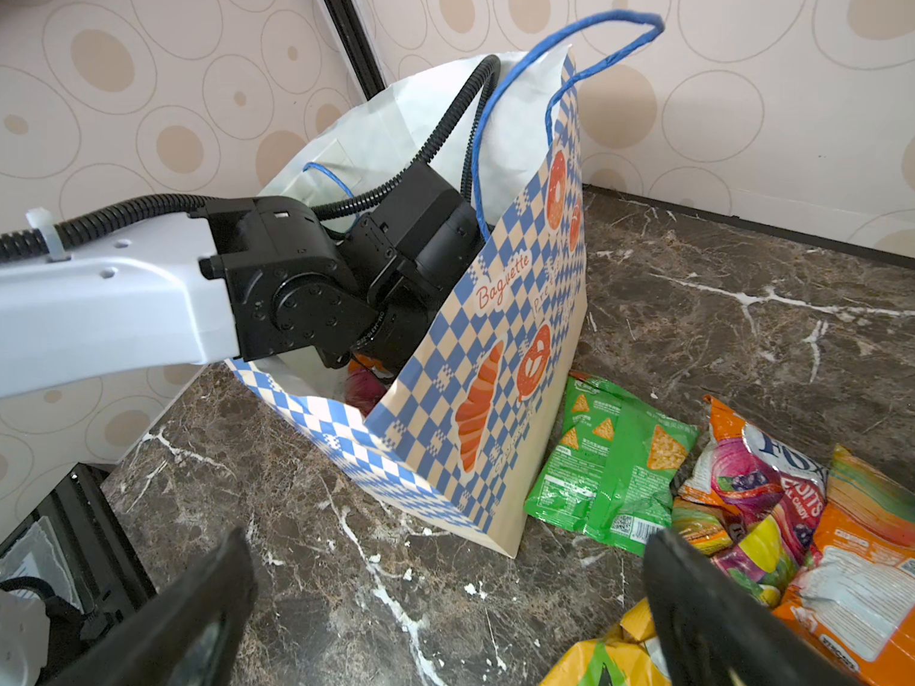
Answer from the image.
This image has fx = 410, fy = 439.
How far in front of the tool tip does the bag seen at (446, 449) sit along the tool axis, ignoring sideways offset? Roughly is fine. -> 4in.
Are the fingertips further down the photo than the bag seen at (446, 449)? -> Yes.
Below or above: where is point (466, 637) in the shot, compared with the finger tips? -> Below.
